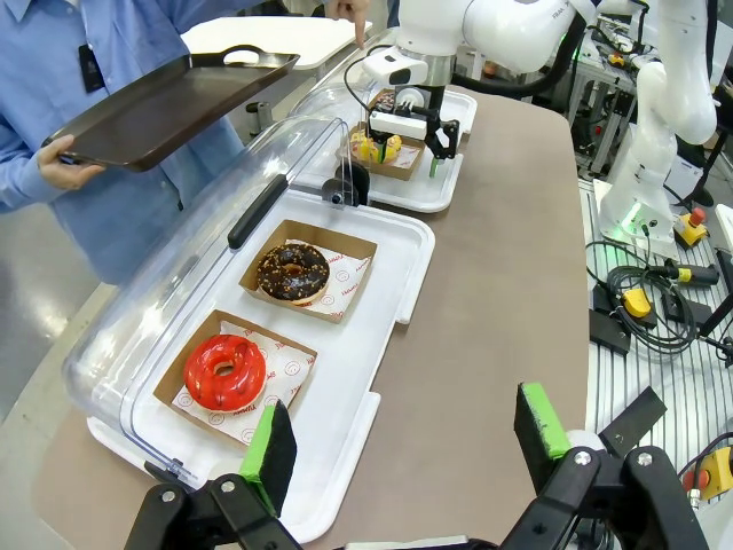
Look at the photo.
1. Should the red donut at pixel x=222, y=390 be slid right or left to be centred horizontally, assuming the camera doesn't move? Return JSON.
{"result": "right"}
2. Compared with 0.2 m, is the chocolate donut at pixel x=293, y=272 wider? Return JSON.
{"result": false}
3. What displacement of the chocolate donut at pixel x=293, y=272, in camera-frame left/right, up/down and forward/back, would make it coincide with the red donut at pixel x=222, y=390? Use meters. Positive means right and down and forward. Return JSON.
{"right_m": -0.057, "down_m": 0.125, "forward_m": -0.117}
